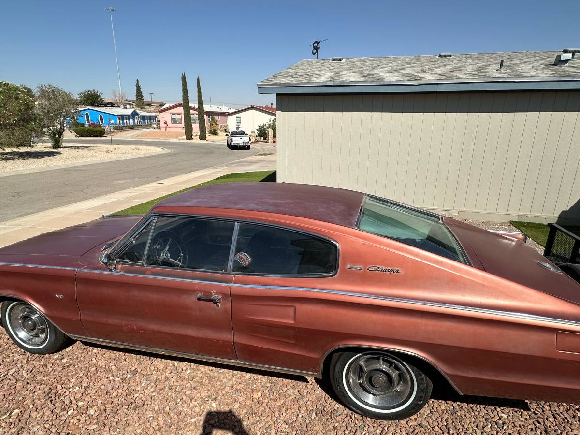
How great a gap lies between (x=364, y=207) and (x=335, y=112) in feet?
19.1

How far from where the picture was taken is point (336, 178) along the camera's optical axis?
8789 millimetres

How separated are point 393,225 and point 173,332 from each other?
2009 mm

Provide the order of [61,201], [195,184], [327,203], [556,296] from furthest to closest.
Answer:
[195,184] > [61,201] > [327,203] > [556,296]

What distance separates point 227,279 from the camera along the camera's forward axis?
261 centimetres

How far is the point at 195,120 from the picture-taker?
56.0 meters

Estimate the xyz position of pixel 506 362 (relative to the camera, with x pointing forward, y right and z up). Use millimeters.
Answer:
(2148, 1362, -910)

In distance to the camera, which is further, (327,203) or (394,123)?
(394,123)

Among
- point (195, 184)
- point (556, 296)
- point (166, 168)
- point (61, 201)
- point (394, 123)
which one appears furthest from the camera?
point (166, 168)

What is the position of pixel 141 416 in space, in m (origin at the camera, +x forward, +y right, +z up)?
(2.66, -1.15, -1.55)

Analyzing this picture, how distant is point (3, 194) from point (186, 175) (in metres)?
6.55

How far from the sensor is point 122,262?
287cm

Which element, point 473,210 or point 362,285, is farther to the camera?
point 473,210

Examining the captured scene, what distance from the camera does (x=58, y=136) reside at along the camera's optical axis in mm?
28141

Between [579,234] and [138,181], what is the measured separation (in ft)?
46.9

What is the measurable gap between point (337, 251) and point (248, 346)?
103cm

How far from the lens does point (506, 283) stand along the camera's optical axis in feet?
7.16

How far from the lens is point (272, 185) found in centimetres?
365

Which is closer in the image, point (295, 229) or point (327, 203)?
point (295, 229)

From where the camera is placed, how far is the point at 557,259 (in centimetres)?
389

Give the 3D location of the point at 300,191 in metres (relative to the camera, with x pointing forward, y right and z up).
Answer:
(3.39, 0.10, 0.26)

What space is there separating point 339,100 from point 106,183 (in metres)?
10.1

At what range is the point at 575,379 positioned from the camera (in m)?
2.06
